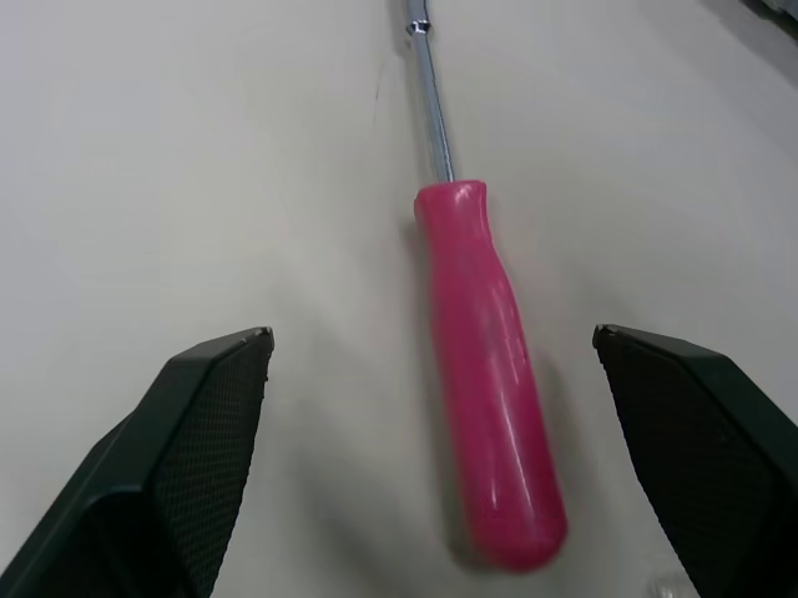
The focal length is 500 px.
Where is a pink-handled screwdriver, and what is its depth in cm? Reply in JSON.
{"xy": [505, 467], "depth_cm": 9.6}
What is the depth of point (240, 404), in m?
0.082
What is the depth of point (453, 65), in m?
0.143
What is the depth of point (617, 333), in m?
0.093
